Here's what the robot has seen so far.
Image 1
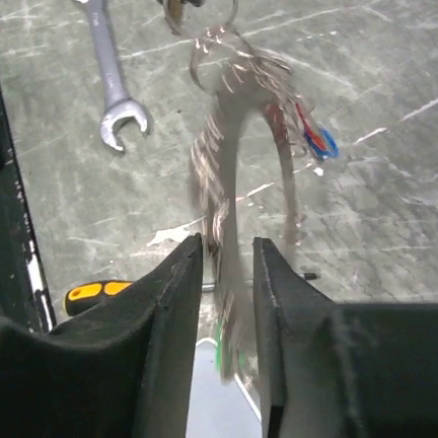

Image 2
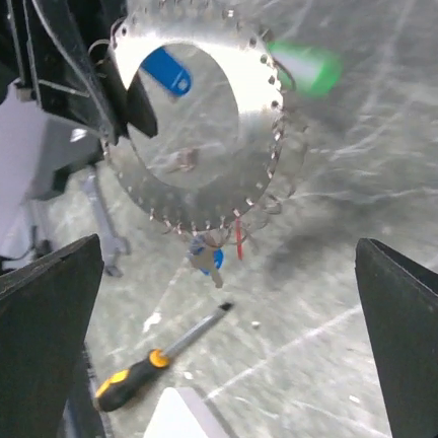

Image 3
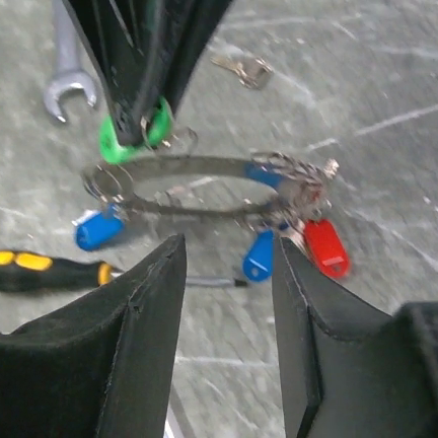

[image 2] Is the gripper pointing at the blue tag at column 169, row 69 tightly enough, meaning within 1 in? no
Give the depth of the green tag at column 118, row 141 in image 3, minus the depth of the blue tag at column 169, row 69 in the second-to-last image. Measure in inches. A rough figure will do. -4 in
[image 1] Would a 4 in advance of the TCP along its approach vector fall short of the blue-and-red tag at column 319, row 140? yes
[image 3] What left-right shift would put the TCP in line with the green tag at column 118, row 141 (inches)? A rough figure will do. 2 in left
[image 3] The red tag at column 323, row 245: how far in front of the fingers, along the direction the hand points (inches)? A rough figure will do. 3 in
